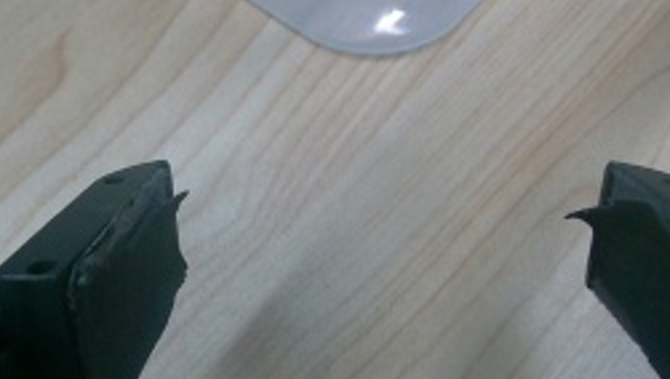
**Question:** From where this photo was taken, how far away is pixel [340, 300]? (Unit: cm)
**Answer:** approx. 12.2 centimeters

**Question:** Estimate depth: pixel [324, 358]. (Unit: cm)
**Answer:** approx. 11.6 centimeters

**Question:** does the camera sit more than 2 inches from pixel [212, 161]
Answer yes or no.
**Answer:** yes

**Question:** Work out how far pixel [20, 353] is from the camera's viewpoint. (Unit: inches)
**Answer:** approx. 2.8 inches

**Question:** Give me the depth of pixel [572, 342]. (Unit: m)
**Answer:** approx. 0.116 meters

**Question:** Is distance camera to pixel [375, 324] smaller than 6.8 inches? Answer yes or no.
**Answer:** yes

